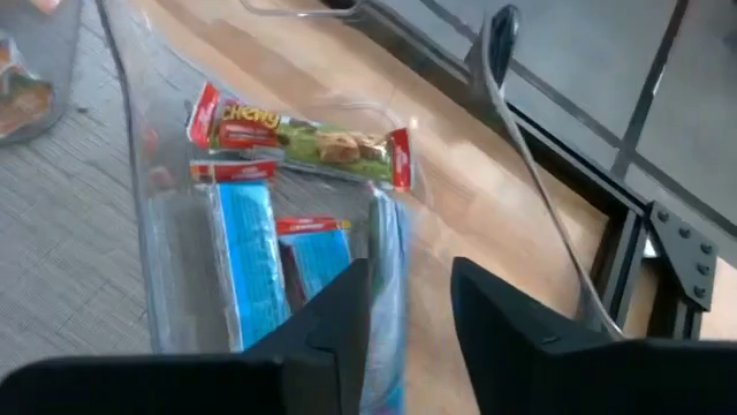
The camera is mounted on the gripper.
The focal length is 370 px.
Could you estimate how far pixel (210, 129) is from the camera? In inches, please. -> 7.6 inches.
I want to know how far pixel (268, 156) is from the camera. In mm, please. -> 198 millimetres.
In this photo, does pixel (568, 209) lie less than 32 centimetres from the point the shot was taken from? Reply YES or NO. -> YES.
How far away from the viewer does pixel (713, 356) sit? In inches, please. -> 1.4 inches.
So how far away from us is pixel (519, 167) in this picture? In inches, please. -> 10.1 inches.
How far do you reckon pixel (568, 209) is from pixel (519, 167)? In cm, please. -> 4.3 centimetres.
